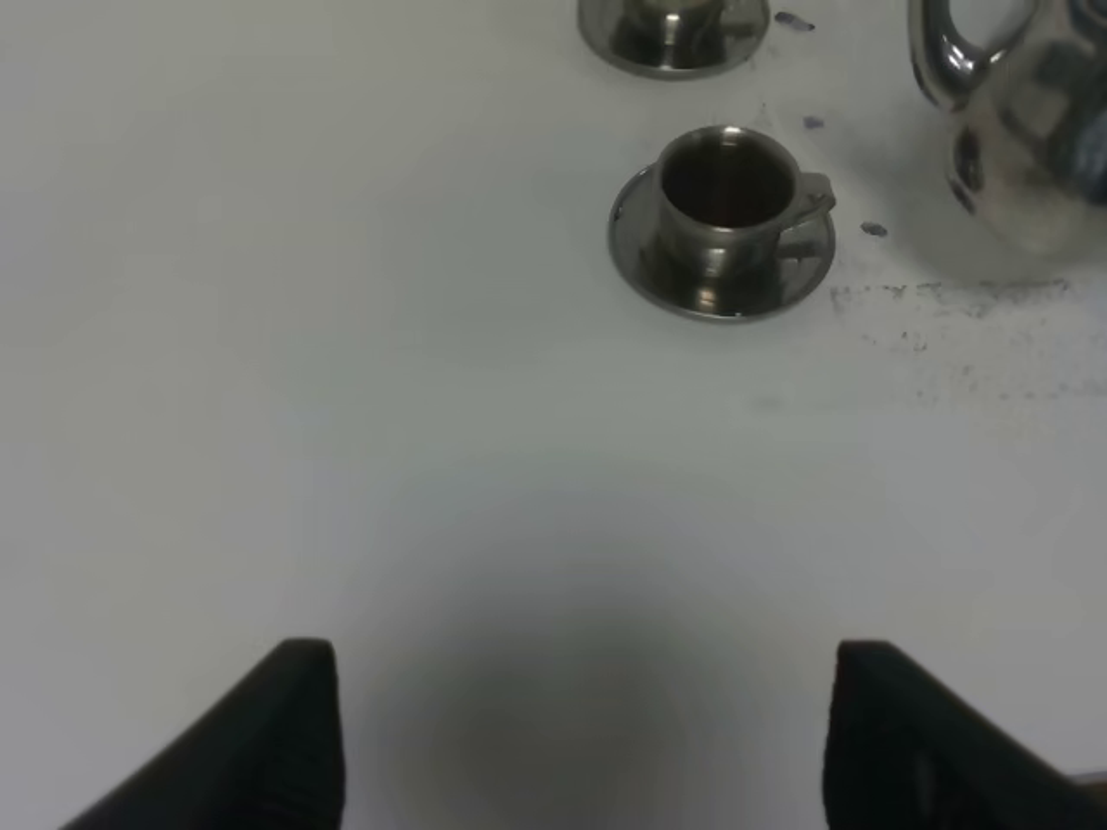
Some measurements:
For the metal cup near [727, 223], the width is 0.092 meters.
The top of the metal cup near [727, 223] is 0.046 meters above the work surface.
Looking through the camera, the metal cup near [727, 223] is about 0.441 meters away.
